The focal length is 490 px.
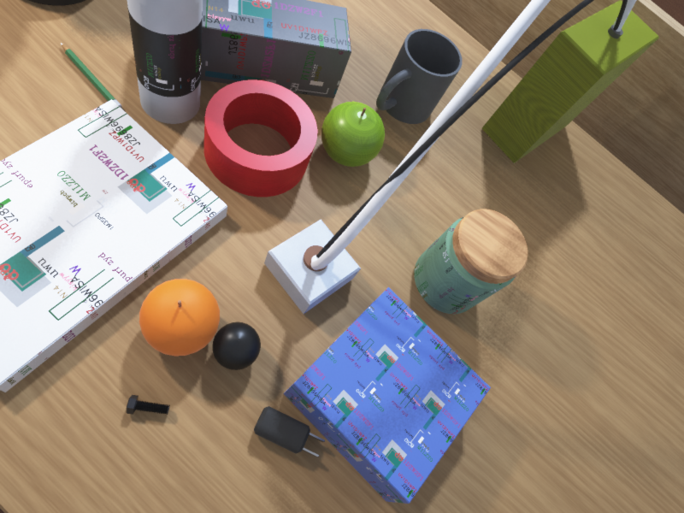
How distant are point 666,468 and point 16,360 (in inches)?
23.83

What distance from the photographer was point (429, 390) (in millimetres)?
407

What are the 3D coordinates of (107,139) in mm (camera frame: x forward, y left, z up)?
(453, 219, 109)

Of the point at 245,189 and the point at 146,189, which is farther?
the point at 245,189

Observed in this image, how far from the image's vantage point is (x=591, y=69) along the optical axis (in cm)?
48.8

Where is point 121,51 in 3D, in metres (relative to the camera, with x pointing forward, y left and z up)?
(0.523, 0.237, 0.220)

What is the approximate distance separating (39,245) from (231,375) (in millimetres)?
190

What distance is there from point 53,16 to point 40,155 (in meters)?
0.192

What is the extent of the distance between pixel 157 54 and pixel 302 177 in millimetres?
177

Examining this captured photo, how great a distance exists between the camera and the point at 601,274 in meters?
0.581

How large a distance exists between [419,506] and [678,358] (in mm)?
366

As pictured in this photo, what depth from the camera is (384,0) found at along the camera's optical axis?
0.680 m

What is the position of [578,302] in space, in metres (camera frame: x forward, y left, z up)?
(0.554, -0.270, -0.052)

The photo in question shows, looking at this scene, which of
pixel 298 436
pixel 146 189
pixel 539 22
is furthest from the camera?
pixel 539 22

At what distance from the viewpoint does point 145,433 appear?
0.382 m

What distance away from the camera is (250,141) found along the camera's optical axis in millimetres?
521

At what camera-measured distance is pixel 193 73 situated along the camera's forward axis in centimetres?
45.8

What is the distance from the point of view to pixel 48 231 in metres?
0.405

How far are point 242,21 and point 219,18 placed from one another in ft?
0.074

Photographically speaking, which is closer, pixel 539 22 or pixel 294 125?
pixel 294 125

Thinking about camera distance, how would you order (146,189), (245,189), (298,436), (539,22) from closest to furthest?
1. (298,436)
2. (146,189)
3. (245,189)
4. (539,22)

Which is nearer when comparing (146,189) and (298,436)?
(298,436)

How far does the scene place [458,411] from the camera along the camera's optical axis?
16.01 inches
